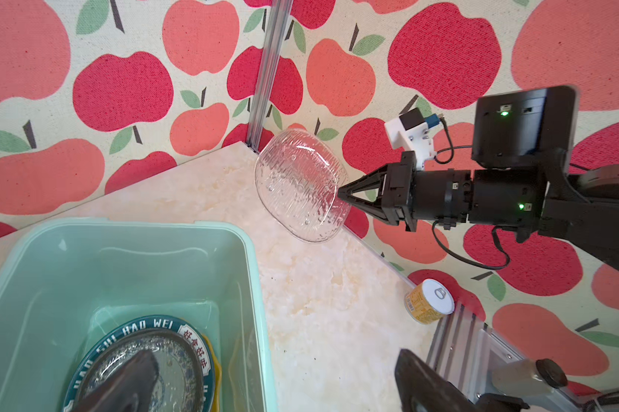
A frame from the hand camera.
Give a pixel on the mint-green plastic bin, and its distance along the optical axis in cm. Don't guess: give 'missing' if it isn't shown. (38, 270), 27.3 cm
Is a yellow can in the frame? (Y/N) Y
What depth would a depth sensor at the camera report for the small dark patterned plate? Don't guess: give 'missing' if it isn't shown. Approx. 36.0 cm
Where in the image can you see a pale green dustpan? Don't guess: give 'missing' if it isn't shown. missing
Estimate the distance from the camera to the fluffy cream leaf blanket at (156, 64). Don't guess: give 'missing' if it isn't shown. missing
